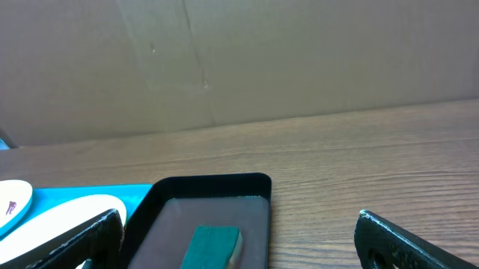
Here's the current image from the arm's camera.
Estimate the sideways and vertical offset of the green sponge from the gripper's line of sight.
(1) left by 2.7 cm; up by 15.7 cm
(2) right by 2.7 cm; down by 15.7 cm
(3) left by 2.7 cm; down by 15.7 cm
(4) right by 2.7 cm; up by 15.7 cm
(3) left by 2.7 cm; down by 15.7 cm
What is the depth gap between the gripper fingertips and the green sponge, along the approach direction only?
(1) 25.4 cm
(2) 5.3 cm
(3) 55.5 cm
(4) 11.6 cm
(4) 11.6 cm
